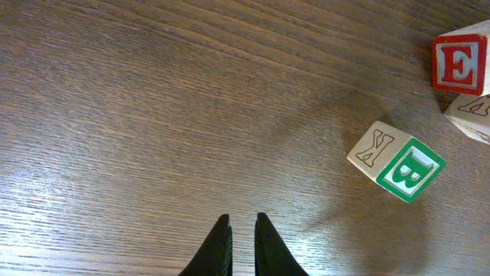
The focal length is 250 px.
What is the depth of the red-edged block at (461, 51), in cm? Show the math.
Actual size: about 3.2 cm
Opposite edges: (461, 29), (461, 93)
Size in the image = 93 - 29 = 64 px
Depth = focal length * actual size / size in the image = 250 * 3.2 / 64 = 12.5 cm
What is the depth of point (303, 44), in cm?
13.2
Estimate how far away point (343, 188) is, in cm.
16.6
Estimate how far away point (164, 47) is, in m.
0.125
